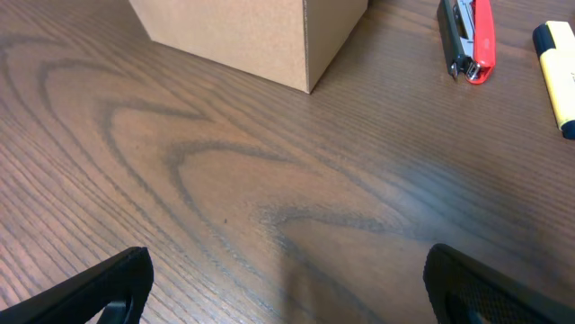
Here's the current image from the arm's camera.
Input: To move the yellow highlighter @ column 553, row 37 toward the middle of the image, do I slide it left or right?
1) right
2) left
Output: 2
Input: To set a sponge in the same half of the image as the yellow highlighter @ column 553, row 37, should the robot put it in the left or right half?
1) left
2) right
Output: 2
